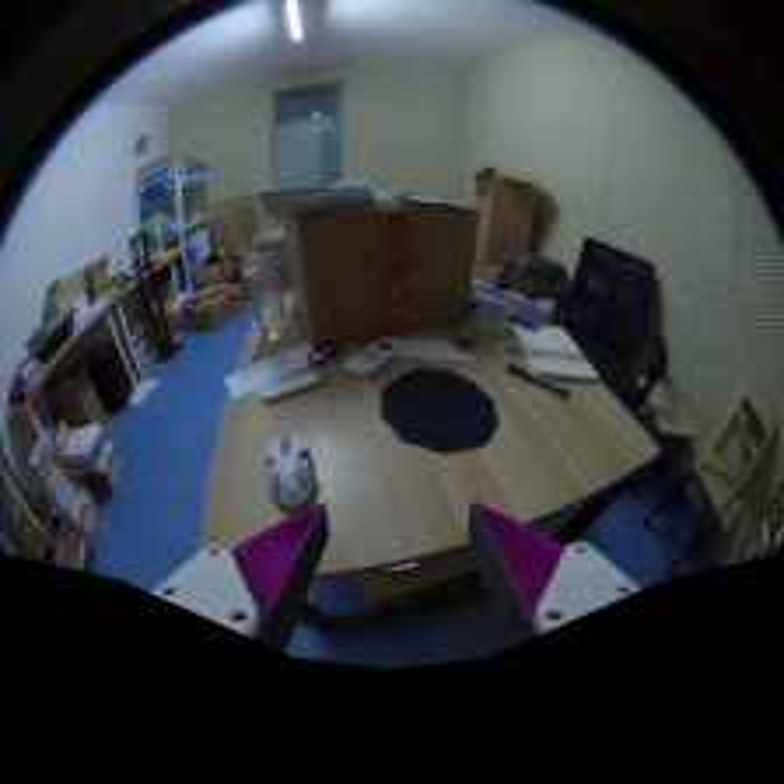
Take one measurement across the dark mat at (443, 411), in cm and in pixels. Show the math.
True span ~ 19.7 cm
Opposite edges: (383, 411), (495, 411)
Span in pixels = 495 - 383 = 112 px
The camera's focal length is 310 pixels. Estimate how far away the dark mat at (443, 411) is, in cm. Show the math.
Distance = focal length * true span / span in pixels = 310 * 19.7 / 112 = 54.5 cm
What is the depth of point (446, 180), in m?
3.200
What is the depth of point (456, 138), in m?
2.813
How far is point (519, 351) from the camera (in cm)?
67.6
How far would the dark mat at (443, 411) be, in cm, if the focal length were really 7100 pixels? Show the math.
Distance = focal length * true span / span in pixels = 7100 * 19.7 / 112 = 1248.8 cm
